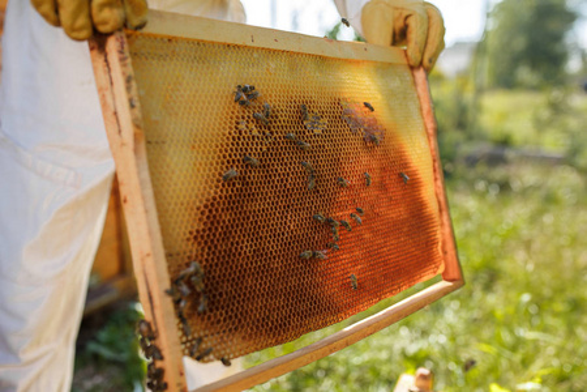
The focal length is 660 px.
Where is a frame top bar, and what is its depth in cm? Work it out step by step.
Position in the image: (265, 38)
Opposite edges: (127, 30), (403, 56)
Size in pixels = √((403 - 127)² + (56 - 30)²) = 277 px
Actual size ≈ 28.9 cm
Depth = focal length × actual size / size in pixels = 660 × 28.9 / 277 = 68.9 cm
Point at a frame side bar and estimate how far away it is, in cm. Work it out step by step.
Position in the image: (438, 179)
Opposite edges: (420, 67), (454, 281)
Size in pixels = √((454 - 420)² + (281 - 67)²) = 217 px
Actual size ≈ 28.1 cm
Depth = focal length × actual size / size in pixels = 660 × 28.1 / 217 = 85.5 cm
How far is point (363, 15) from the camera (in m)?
0.904
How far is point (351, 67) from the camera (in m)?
0.804
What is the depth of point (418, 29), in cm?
85.7
